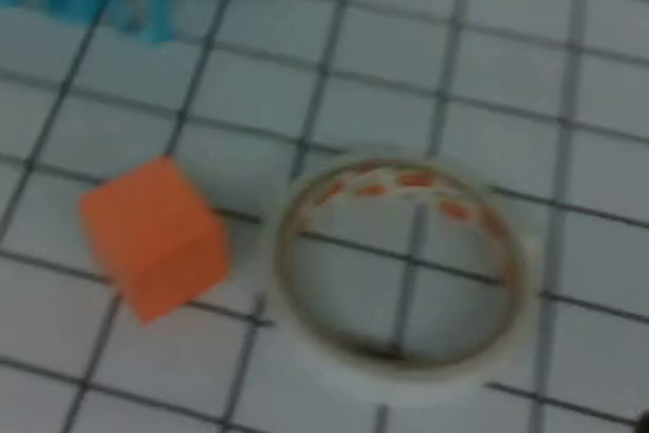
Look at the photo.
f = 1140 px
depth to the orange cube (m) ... 0.373
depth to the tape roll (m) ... 0.368
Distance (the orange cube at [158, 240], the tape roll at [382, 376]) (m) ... 0.085
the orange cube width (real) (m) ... 0.040
